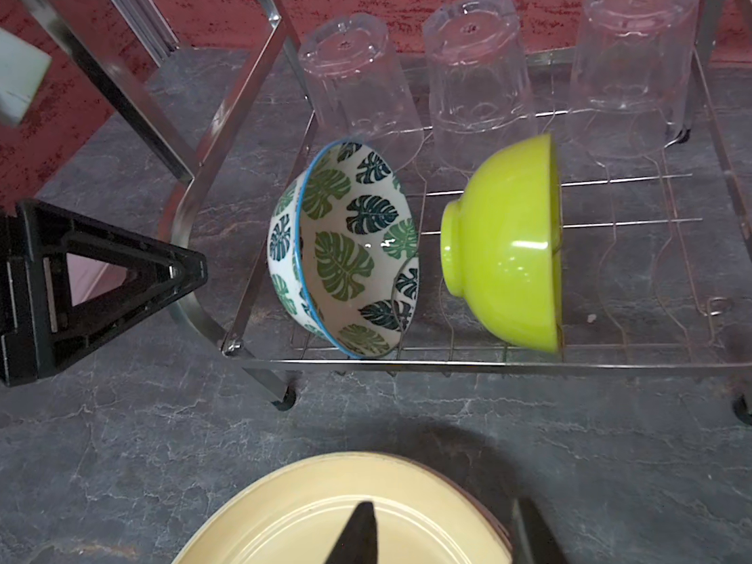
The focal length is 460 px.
What's the horizontal offset of the green-leaf bowl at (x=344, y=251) from the tool tip in this view? Answer in a sentence.
=> Lining my fingers up with the green-leaf bowl takes a sideways move of 58 millimetres left.
By how much should the gripper move forward to bring its tips level with the green-leaf bowl? Answer in a sentence.
=> The along-axis distance from the fingertips to the green-leaf bowl works out to 215 millimetres.
